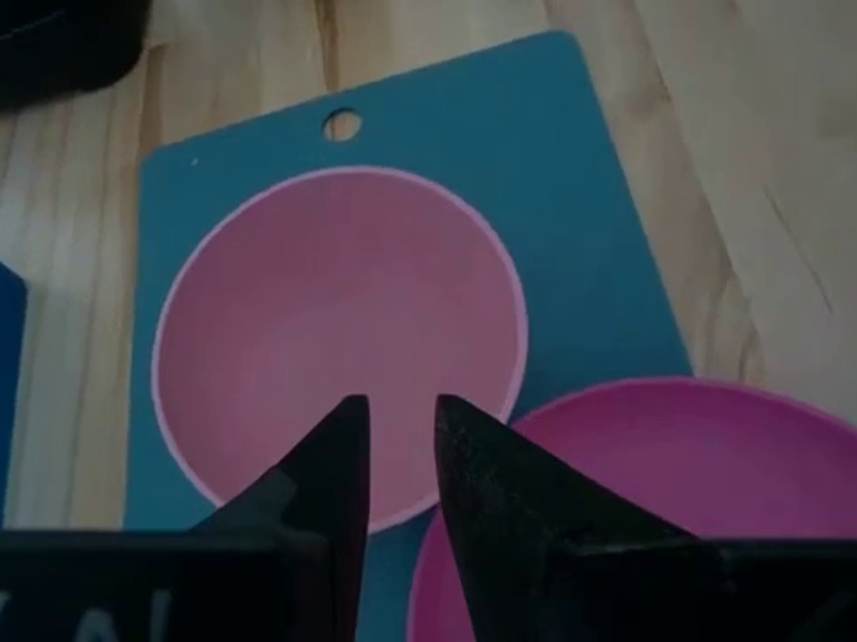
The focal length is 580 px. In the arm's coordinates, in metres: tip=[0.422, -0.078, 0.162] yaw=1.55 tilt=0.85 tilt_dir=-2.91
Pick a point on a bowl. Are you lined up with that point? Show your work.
Bowl: at (345, 295)
Spot straight below the gripper: (489, 535)
Offset right in the image ≈ -0.056 m
Offset up in the image ≈ 0.113 m
Image right, in the arm's axes = (cos(yaw), sin(yaw)) = (cos(1.55), sin(1.55)) = (0.021, 1.000)
Image up, in the arm's axes = (-sin(yaw), cos(yaw)) = (-1.000, 0.021)
Move = offset right × image right + offset up × image up = -0.056 × (0.021, 1.000) + 0.113 × (-1.000, 0.021) = (-0.114, -0.054) m
Goal = tip + move = (0.422, -0.078) + (-0.114, -0.054) = (0.308, -0.132) m
Distance to move = √((-0.114)² + (-0.054)²) = 0.126 m
Lined up (within 0.02 m)? 0.126 ≥ 0.02, so no
